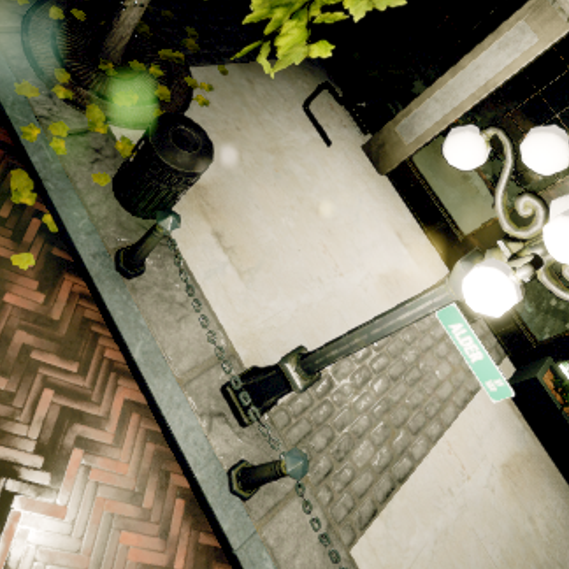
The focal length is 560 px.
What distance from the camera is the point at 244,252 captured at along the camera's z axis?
576cm

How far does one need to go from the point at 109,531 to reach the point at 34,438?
2.73 feet

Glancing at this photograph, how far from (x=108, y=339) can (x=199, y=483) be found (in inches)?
52.1

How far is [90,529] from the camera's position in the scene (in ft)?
13.8

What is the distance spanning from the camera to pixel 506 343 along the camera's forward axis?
763cm

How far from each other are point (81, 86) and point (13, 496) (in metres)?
3.60

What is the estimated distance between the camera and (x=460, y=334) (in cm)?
348

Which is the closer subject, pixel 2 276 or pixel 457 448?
pixel 2 276

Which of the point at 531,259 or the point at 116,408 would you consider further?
the point at 116,408

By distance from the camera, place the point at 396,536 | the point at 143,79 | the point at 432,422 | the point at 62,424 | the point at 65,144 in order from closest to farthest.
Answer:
the point at 62,424 → the point at 65,144 → the point at 396,536 → the point at 143,79 → the point at 432,422

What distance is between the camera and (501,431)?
6.94 metres

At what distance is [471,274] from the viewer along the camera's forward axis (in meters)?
2.50

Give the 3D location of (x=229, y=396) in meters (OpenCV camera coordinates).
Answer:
(-0.46, 0.89, 4.94)

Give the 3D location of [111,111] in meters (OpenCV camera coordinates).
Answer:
(-1.75, -1.76, 5.44)

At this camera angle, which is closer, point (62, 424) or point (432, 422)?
point (62, 424)

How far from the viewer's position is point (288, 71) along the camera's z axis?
7.53 meters

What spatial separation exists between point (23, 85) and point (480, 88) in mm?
4977

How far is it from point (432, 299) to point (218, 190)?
123 inches

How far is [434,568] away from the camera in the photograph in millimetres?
5597

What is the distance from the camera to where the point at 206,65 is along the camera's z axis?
6.57 m

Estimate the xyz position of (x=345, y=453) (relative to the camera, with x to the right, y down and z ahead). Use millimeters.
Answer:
(554, 1495, 5513)

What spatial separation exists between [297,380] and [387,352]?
2211 millimetres

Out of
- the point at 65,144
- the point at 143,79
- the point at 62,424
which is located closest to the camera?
the point at 62,424
